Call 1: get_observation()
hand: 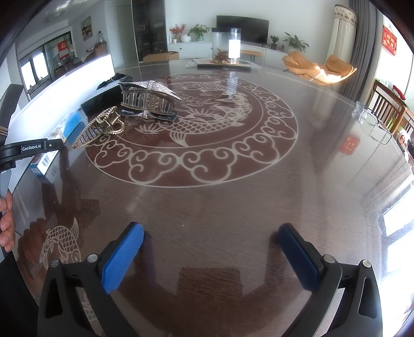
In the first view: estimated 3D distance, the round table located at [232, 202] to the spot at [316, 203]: 84 millimeters
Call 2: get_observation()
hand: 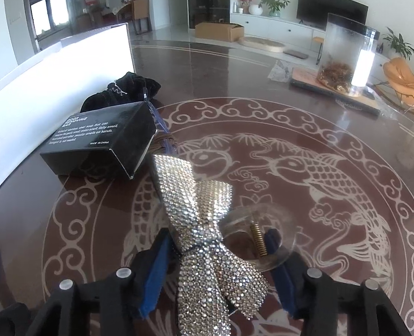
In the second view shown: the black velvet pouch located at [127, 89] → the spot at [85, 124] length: 83 millimeters
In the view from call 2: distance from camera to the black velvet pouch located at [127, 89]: 215 millimeters
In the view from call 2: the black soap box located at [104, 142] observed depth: 128 millimeters
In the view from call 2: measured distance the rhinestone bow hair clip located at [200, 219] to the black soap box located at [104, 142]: 84 millimeters
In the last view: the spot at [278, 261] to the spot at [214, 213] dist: 42 millimeters
